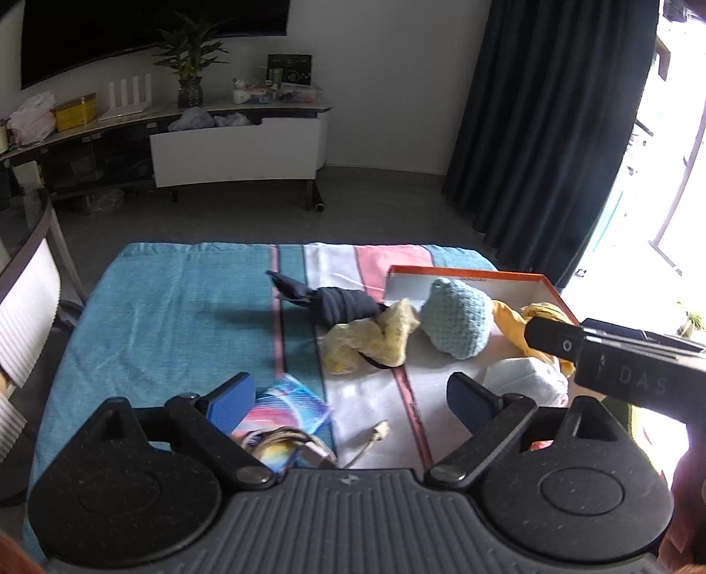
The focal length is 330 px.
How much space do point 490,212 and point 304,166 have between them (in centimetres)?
77.2

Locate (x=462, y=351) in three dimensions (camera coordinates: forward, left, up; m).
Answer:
(0.306, -0.108, -0.048)

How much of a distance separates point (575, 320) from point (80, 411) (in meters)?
0.55

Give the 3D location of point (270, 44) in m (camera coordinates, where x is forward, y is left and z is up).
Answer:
(1.043, 0.345, 1.087)

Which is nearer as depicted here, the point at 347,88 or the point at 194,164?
the point at 194,164

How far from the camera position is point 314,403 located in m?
0.25

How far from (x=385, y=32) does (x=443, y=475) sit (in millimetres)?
1607

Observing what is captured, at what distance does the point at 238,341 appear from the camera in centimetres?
31.4

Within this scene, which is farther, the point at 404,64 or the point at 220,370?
the point at 404,64

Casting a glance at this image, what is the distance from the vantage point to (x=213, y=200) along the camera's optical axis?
1.29m

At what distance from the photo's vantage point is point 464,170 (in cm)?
141.7

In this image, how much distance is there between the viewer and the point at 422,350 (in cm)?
32.5

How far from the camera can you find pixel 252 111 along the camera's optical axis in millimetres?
967

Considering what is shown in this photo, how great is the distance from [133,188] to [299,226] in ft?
2.81

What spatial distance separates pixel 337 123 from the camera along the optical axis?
1.38 m

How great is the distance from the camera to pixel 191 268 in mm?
384

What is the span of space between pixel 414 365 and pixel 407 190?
144.1 centimetres

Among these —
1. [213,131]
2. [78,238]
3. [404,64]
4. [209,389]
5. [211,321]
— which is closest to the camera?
[209,389]

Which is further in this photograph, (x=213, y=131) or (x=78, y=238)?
(x=78, y=238)

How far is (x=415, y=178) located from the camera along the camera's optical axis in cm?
163.8

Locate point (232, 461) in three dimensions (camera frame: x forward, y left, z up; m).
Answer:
(0.064, 0.026, -0.035)

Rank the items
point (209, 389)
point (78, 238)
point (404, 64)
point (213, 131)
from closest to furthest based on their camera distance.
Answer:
1. point (209, 389)
2. point (213, 131)
3. point (78, 238)
4. point (404, 64)

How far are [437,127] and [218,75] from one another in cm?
108.3
